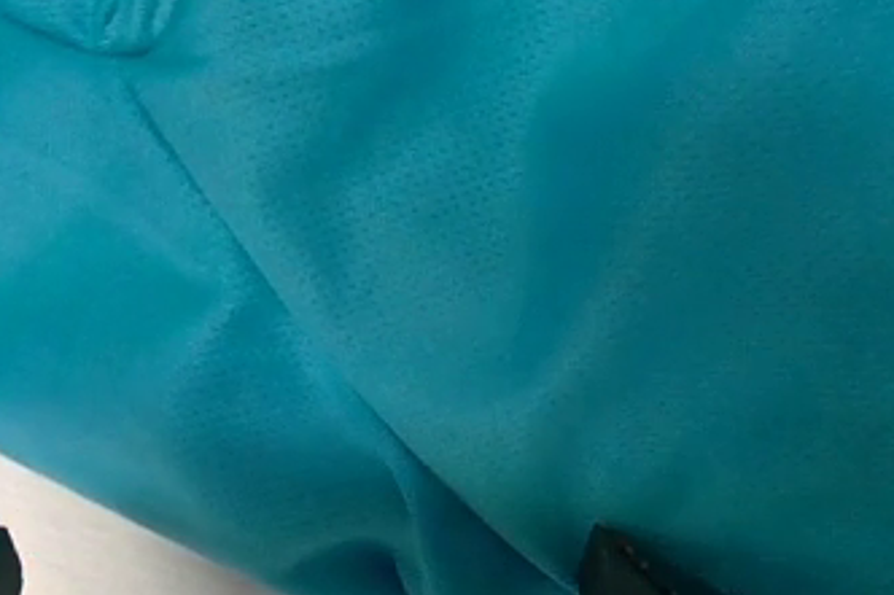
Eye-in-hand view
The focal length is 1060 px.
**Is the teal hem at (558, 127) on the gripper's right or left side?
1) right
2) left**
1) right

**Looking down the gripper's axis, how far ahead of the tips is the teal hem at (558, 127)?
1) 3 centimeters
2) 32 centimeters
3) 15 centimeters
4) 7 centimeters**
1) 3 centimeters

